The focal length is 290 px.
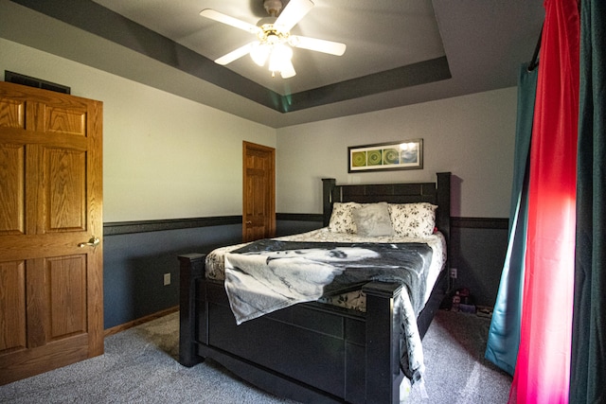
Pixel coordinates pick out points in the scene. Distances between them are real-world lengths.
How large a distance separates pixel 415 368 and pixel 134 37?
2.95m

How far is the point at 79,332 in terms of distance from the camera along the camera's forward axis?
224 cm

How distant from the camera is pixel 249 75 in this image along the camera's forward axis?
331 cm

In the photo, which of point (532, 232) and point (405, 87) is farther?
point (405, 87)

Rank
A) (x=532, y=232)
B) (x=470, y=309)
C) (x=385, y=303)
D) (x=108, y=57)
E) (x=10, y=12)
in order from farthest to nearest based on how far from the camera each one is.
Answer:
(x=470, y=309) → (x=108, y=57) → (x=10, y=12) → (x=532, y=232) → (x=385, y=303)

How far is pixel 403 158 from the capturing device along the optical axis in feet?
12.3

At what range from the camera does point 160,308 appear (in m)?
3.13

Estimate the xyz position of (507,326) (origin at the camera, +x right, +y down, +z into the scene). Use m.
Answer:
(1.41, 0.87, 2.03)

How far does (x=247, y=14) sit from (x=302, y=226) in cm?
301

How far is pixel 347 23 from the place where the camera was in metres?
2.32

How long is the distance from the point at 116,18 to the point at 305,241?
231cm

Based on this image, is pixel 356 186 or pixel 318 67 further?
pixel 356 186

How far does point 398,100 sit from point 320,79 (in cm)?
98

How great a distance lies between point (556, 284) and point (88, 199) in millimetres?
2948

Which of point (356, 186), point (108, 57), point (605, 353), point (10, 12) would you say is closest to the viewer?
point (605, 353)

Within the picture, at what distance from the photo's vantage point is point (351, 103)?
144 inches

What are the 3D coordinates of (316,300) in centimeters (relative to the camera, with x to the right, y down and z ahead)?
(8, 54, 161)

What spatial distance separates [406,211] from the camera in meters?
3.32

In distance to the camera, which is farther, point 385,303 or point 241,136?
point 241,136

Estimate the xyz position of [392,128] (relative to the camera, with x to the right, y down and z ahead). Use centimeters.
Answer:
(117, -97, 383)

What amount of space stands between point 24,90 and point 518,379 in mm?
3526

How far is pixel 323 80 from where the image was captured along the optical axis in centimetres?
349

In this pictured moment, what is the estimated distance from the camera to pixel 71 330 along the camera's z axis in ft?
7.26
